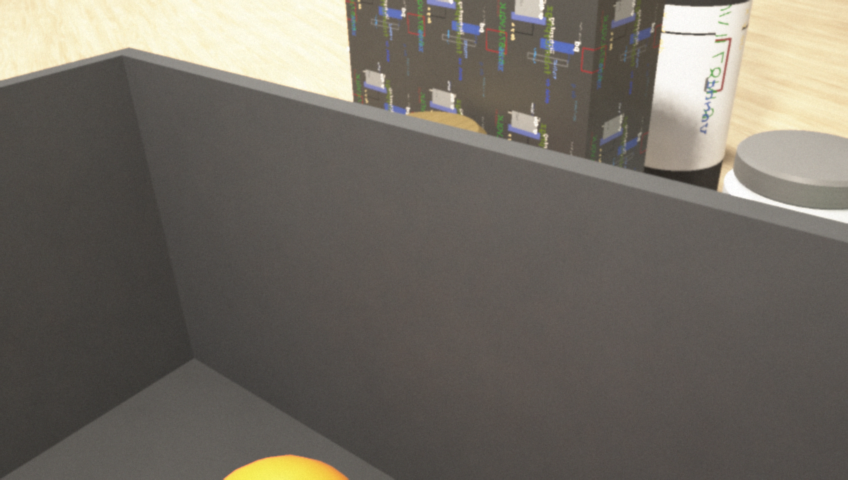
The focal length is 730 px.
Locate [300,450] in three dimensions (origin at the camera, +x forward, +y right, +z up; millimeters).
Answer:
(338, -57, -97)

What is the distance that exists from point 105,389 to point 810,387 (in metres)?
0.311

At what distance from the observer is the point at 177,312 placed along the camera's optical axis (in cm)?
38.1

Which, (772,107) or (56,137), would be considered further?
(772,107)

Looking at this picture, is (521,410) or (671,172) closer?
(521,410)

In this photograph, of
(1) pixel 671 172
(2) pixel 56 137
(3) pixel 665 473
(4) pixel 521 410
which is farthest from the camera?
(1) pixel 671 172

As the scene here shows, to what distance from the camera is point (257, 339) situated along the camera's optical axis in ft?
1.135

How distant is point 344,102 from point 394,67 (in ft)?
0.424

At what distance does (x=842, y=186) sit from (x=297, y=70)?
0.670m

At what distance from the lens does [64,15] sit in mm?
1187

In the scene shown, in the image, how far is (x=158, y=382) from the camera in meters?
0.382

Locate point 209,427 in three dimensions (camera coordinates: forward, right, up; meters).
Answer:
(0.352, -0.104, -0.091)

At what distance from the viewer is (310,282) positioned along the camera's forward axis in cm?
29.8

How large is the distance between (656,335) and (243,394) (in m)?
0.237

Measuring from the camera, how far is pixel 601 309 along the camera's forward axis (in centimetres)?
21.1

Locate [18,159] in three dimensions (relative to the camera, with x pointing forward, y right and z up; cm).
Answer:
(29.4, -16.4, 3.2)

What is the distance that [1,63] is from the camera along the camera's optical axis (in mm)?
946

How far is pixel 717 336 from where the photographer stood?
0.191 m

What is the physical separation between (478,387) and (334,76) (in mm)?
652

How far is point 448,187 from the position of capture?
9.01 inches

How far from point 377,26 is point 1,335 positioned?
225 millimetres

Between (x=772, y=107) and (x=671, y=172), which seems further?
(x=772, y=107)

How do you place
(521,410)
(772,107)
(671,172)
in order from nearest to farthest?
(521,410), (671,172), (772,107)
